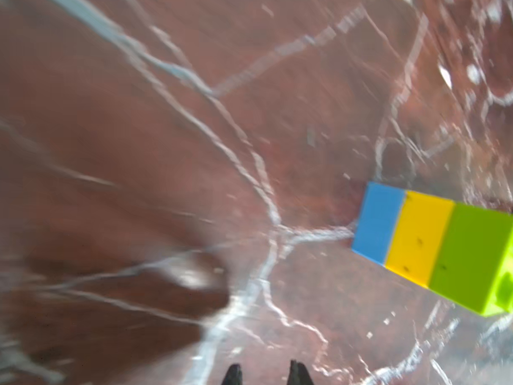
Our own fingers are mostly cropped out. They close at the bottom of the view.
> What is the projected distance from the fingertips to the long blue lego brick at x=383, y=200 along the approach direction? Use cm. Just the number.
5.3
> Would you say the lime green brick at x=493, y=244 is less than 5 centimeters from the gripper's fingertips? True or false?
false
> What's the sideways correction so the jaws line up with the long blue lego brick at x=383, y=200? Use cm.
right 5.3
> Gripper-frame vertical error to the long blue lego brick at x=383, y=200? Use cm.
up 3.6
